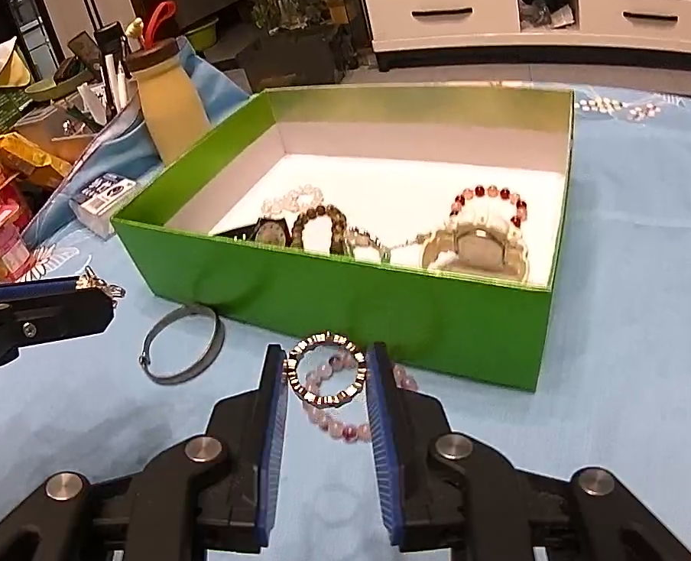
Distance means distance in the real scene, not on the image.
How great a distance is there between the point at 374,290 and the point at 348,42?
191.1 centimetres

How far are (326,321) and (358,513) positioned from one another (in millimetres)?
102

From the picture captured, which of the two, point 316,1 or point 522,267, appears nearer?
point 522,267

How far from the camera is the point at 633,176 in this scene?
1.055 feet

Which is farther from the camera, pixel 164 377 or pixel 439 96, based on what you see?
pixel 439 96

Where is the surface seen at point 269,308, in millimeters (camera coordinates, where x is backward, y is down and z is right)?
(-266, 16, -43)

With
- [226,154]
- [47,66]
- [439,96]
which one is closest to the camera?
[439,96]

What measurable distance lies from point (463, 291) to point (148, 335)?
214mm

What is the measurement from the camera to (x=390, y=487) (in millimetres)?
77

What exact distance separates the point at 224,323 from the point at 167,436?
0.283 ft

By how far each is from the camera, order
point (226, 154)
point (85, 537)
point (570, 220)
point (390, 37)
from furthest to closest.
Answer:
point (390, 37)
point (226, 154)
point (570, 220)
point (85, 537)

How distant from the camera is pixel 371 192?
14.76 inches

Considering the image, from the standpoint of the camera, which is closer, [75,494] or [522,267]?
[75,494]

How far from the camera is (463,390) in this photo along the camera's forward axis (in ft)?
0.754

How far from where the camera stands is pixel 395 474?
0.078m

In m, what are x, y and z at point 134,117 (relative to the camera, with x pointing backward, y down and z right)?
(-0.478, -0.184, -0.242)

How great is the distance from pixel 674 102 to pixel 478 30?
140.0 centimetres

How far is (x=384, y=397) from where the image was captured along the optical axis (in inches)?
3.87

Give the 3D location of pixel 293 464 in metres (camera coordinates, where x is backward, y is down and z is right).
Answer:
(-0.218, 0.091, -0.025)

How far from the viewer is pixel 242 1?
3268 mm

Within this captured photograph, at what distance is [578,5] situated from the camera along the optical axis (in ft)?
4.505

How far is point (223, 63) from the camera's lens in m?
2.518

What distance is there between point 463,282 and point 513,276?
9.9cm
